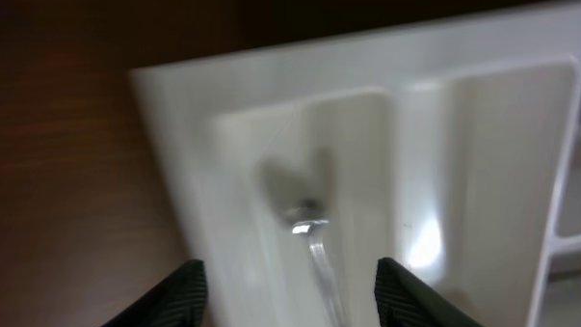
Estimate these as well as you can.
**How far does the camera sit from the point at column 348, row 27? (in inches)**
Approximately 6 in.

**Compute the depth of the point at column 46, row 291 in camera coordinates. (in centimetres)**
Approximately 19 cm.

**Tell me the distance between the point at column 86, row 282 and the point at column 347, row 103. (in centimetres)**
Approximately 19 cm.

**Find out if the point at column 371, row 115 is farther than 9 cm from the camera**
Yes.

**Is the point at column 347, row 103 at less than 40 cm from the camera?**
Yes.

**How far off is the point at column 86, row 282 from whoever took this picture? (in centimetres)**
Approximately 19 cm.

